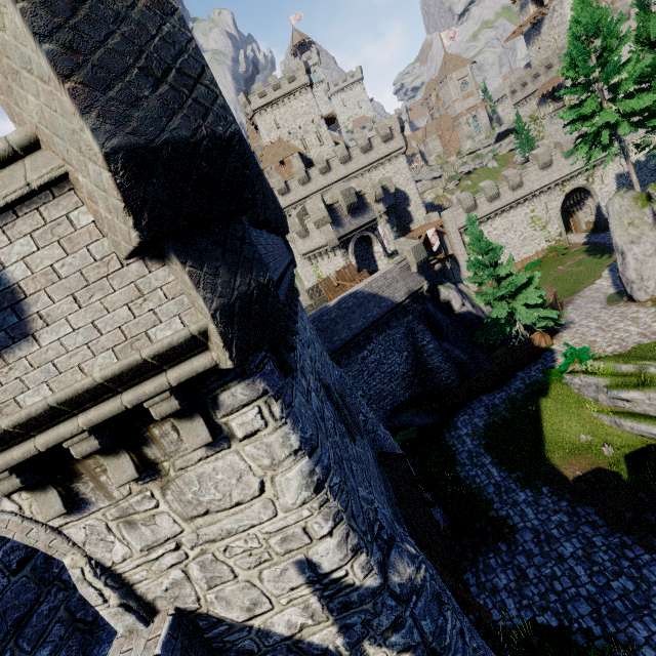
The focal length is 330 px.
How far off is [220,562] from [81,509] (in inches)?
76.1

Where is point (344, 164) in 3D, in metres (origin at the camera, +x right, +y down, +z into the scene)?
(2.21, -21.40, 42.94)

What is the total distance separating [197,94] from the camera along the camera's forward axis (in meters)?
2.91

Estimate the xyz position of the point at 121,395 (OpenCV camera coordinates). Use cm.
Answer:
(-219, 71, 348)

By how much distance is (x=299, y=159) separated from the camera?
51.9 m

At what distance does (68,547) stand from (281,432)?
3145 mm

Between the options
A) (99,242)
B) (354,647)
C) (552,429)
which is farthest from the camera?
(552,429)

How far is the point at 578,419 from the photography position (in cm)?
1675

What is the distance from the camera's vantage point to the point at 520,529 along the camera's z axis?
14.0 meters

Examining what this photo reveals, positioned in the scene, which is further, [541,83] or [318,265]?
[541,83]

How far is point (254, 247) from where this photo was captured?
11.5 ft

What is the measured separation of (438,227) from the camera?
40844 millimetres

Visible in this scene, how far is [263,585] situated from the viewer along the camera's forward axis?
4.71m

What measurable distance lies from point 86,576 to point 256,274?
4533 mm

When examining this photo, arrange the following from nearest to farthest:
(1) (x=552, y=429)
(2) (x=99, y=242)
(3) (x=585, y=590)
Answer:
1. (2) (x=99, y=242)
2. (3) (x=585, y=590)
3. (1) (x=552, y=429)

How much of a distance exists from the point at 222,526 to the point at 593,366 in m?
20.1

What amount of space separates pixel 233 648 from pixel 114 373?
477 centimetres

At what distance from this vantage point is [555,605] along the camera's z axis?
11.4 meters

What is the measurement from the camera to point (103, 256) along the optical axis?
9.88ft

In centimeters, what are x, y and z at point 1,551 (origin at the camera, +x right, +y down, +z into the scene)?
(-601, 412, 604)

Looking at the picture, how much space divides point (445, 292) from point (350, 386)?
16.3 m

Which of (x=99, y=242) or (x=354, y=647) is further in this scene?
(x=354, y=647)

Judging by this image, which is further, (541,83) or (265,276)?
(541,83)
